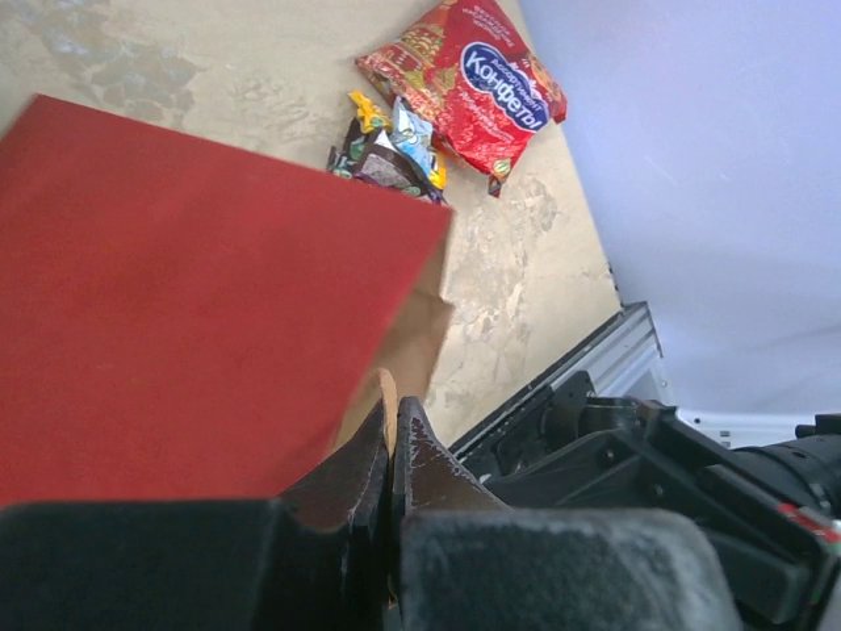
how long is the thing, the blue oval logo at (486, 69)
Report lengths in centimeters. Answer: About 12.0 cm.
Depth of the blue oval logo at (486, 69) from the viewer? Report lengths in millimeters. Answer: About 556 mm.
